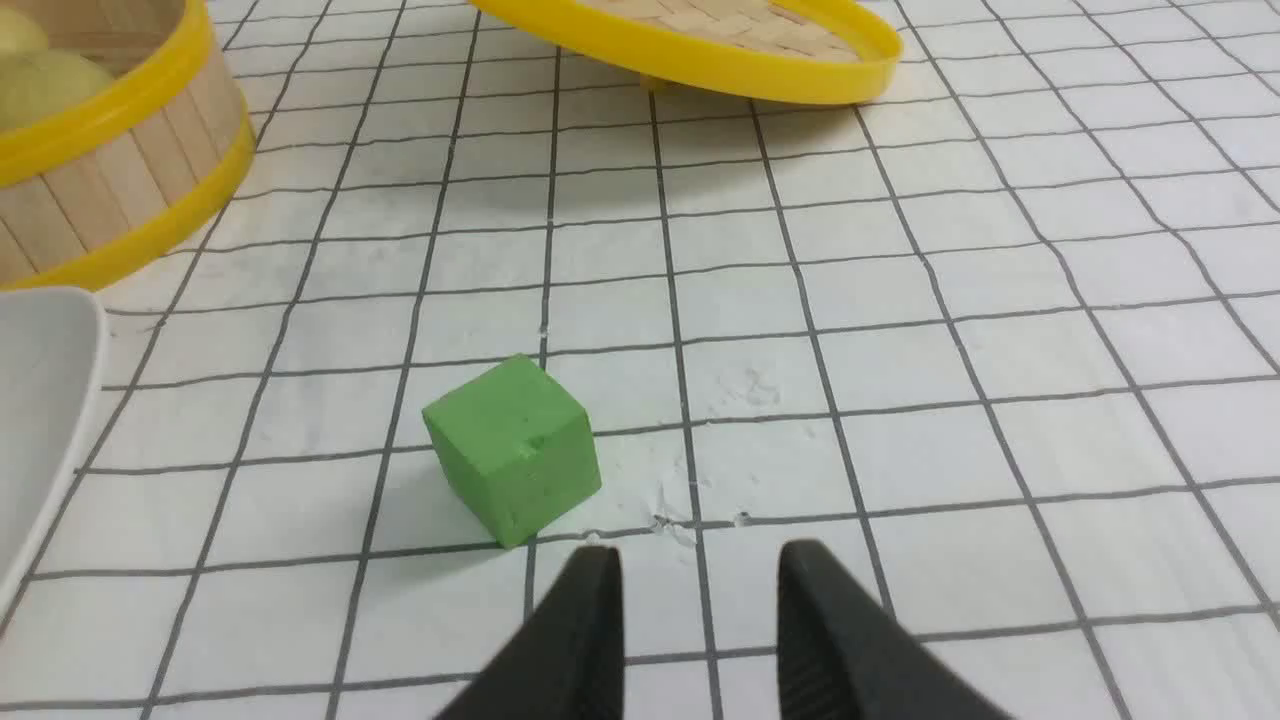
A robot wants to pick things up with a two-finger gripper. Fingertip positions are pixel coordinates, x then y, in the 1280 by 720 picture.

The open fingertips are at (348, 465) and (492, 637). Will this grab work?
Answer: No

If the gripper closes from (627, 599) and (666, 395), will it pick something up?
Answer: No

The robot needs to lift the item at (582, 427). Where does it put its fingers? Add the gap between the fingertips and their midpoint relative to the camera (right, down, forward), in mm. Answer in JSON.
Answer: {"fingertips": [[436, 528], [595, 425]], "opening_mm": 57, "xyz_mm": [-41, 29, 269]}

